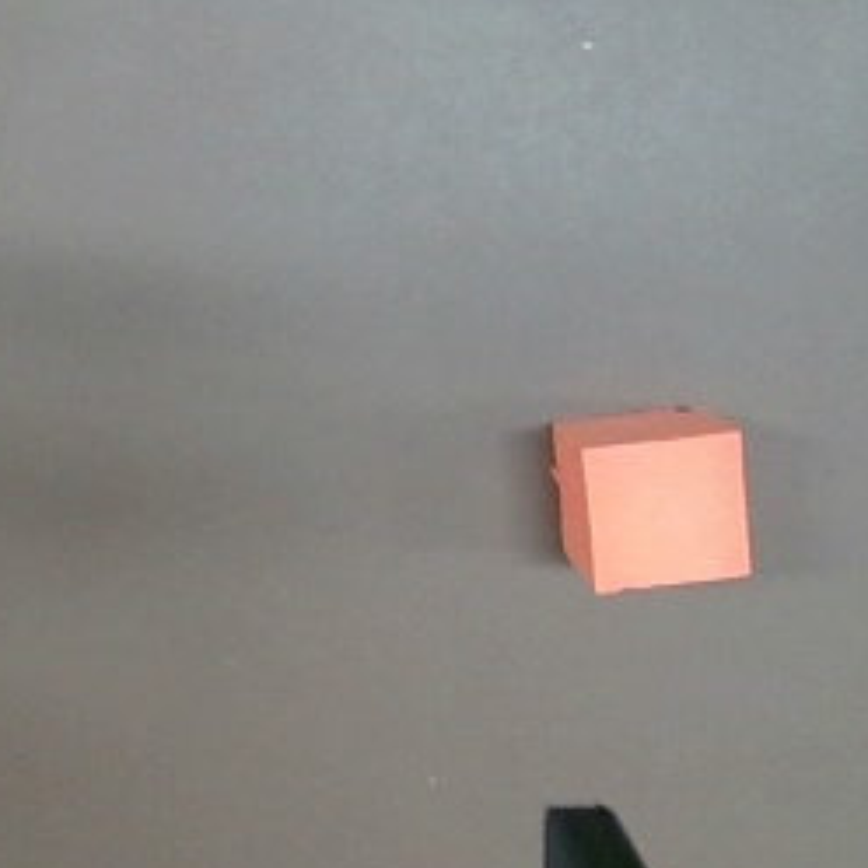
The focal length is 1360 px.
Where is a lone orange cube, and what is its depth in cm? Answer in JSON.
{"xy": [652, 505], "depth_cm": 51.9}
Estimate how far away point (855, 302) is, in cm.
56.4
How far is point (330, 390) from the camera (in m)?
0.579
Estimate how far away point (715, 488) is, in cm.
51.8
